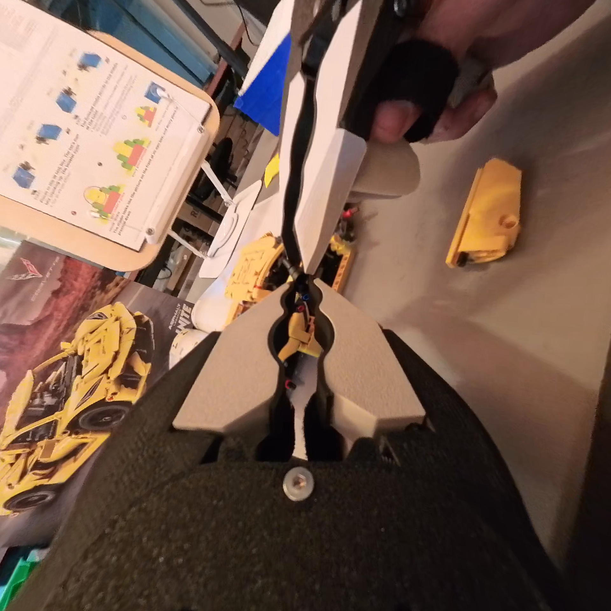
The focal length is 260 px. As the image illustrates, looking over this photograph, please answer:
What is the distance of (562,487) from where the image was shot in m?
0.098

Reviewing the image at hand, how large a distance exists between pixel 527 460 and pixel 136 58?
0.672 m

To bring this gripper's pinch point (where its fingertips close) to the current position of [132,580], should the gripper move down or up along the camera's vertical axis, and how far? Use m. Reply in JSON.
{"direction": "down", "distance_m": 0.056}

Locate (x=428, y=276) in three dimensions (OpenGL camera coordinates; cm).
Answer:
(8.3, 2.0, -17.4)

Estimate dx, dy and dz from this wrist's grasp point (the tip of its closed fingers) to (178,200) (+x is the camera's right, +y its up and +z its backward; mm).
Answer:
(-211, 161, -275)

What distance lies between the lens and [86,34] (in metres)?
0.400

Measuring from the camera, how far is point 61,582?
0.041 m

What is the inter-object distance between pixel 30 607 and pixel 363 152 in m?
0.144

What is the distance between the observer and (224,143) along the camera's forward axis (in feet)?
7.272

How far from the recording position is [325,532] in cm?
4.3

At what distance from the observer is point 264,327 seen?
9.7cm

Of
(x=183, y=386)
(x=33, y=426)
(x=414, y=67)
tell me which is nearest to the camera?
(x=183, y=386)

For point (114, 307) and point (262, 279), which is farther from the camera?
point (114, 307)

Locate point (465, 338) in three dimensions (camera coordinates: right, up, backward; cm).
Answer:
(8.9, -1.8, -14.2)

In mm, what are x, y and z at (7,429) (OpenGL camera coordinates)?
(-394, -164, -339)

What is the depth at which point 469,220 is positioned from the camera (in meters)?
0.151

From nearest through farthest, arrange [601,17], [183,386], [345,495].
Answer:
[345,495], [183,386], [601,17]

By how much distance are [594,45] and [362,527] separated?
27.1 cm

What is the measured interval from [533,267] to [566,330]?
3.5cm

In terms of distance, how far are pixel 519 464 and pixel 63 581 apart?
0.484ft

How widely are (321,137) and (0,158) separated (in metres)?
0.535

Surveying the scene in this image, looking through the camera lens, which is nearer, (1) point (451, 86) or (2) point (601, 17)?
(1) point (451, 86)

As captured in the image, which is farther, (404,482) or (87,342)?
(87,342)

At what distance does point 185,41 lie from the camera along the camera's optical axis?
3.448m

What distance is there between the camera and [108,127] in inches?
15.91

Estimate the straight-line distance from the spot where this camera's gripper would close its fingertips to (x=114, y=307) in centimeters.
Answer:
41.1

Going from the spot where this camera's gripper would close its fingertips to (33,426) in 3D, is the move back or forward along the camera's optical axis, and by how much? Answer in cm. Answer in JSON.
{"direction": "forward", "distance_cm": 20.0}
